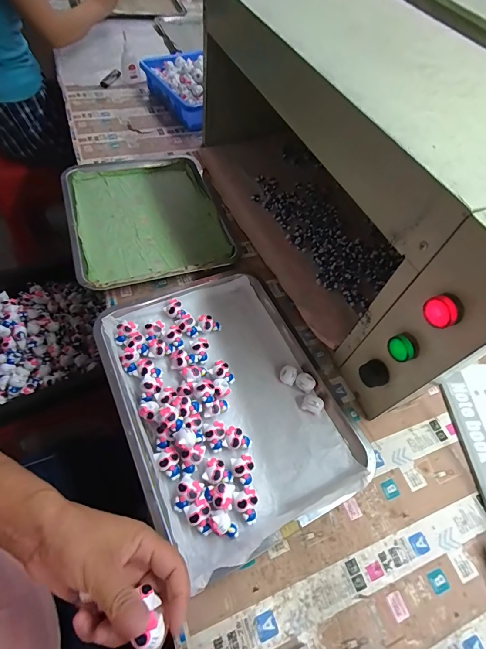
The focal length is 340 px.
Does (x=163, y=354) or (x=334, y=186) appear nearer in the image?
(x=163, y=354)

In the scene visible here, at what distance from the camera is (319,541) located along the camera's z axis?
0.370m

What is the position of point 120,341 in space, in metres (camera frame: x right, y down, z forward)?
(-0.166, 0.023, 0.455)

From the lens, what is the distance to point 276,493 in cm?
38.7

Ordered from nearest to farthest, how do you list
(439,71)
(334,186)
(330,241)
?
(439,71) → (330,241) → (334,186)

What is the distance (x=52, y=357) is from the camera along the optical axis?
62.2 centimetres

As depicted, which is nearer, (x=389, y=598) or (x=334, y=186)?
(x=389, y=598)

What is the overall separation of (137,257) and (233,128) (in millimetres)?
399

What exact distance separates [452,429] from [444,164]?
345 mm

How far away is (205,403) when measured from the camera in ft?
1.316

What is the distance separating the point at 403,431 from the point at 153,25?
4.889 ft

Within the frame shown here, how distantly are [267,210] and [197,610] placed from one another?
584 mm

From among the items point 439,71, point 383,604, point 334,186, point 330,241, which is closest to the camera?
point 383,604

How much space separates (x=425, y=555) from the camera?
1.231ft

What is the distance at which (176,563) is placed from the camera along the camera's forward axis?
0.276 m

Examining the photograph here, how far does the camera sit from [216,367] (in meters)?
0.441

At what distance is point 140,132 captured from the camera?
2.548 feet

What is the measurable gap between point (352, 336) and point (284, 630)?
0.315 meters

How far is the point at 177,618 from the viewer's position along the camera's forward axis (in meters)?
0.254

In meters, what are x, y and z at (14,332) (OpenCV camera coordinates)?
(-0.414, 0.014, 0.609)

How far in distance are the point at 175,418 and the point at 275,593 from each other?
0.203 meters

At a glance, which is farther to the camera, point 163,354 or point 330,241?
point 330,241

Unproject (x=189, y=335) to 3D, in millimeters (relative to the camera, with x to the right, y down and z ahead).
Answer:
(-75, 15, 473)
